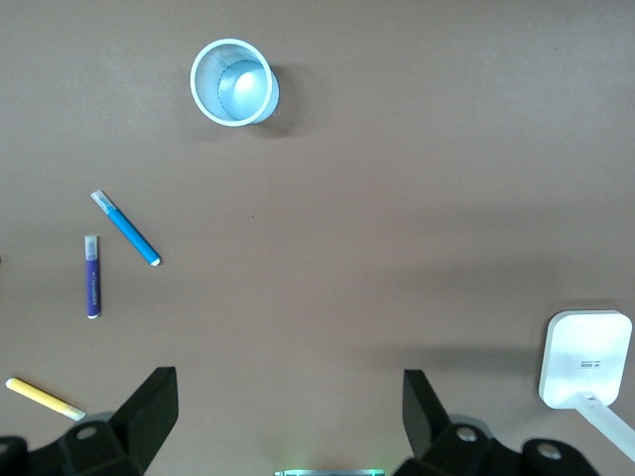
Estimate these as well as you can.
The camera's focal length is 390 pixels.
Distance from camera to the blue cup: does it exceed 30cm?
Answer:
Yes.
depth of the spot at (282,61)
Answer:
49.7cm.
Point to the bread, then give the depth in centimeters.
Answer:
Not in frame.
